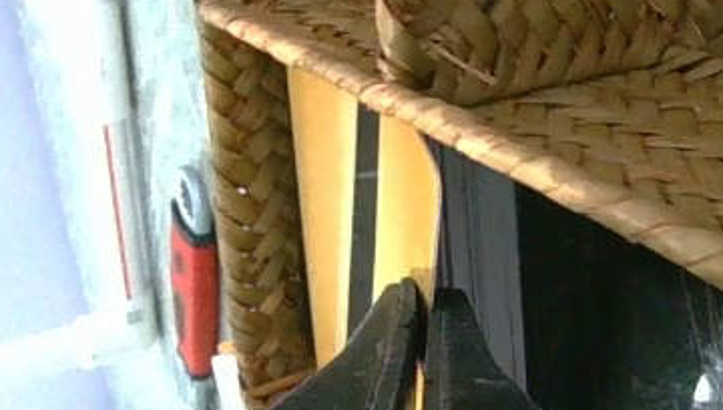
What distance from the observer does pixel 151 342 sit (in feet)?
1.971

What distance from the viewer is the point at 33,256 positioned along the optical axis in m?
0.888

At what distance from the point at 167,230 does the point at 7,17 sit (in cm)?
46.7

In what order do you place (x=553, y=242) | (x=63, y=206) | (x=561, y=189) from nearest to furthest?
(x=561, y=189), (x=553, y=242), (x=63, y=206)

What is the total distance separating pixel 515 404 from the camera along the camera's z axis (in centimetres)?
9.1

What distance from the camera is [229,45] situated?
0.631ft

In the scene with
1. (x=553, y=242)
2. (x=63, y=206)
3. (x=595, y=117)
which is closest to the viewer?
(x=595, y=117)

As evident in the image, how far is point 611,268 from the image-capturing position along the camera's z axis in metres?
0.156

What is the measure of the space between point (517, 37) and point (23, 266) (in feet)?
2.746

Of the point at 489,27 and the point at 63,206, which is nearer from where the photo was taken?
the point at 489,27

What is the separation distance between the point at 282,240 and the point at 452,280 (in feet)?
0.211

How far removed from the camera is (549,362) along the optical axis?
0.550 feet

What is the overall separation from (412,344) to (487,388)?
0.020 meters

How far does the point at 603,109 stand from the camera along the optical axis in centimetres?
12.0

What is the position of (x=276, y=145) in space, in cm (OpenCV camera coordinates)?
(-1.9, -1.4, 20.4)

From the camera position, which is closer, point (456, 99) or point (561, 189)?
point (561, 189)

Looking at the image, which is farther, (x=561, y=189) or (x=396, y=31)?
(x=396, y=31)

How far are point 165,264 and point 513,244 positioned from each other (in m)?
0.414

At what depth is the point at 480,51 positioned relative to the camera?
125 millimetres

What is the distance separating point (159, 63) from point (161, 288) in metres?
0.176

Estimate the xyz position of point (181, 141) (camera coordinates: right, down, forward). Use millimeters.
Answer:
(-89, -32, 452)

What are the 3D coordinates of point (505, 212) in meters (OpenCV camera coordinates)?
(0.026, 0.001, 0.157)

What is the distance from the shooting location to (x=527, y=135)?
0.104m
